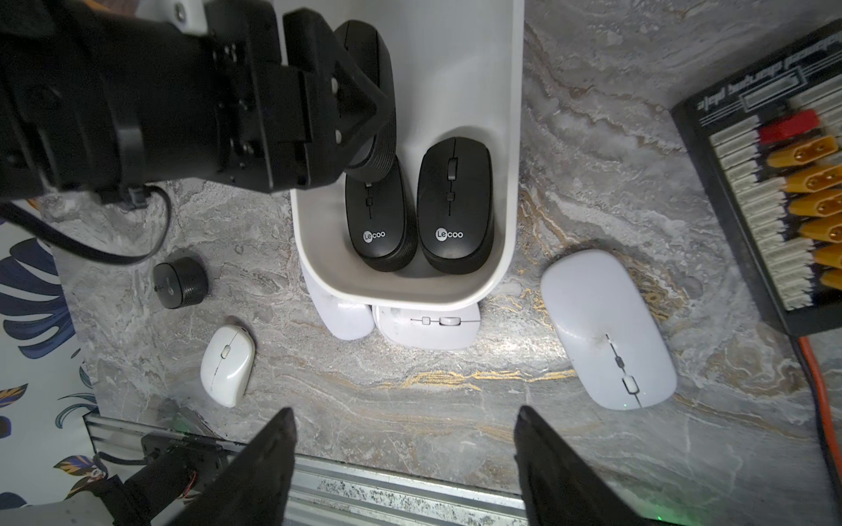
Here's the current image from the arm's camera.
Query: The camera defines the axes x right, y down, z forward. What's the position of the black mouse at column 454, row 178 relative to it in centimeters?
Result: [3.4, -5.3, 21.3]
